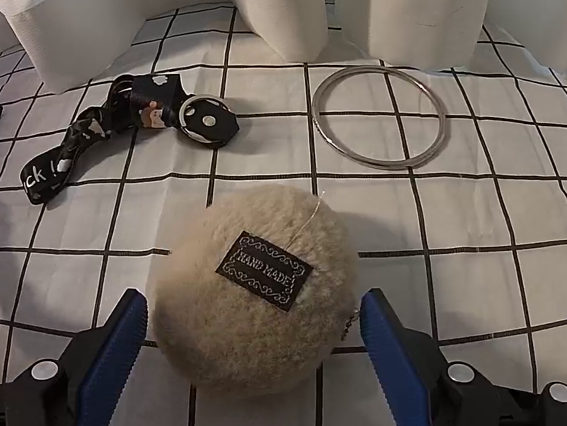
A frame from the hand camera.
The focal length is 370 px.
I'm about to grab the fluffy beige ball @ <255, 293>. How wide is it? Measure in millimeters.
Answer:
71 millimeters wide.
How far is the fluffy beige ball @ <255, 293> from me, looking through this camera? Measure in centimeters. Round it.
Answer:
Around 10 centimeters.
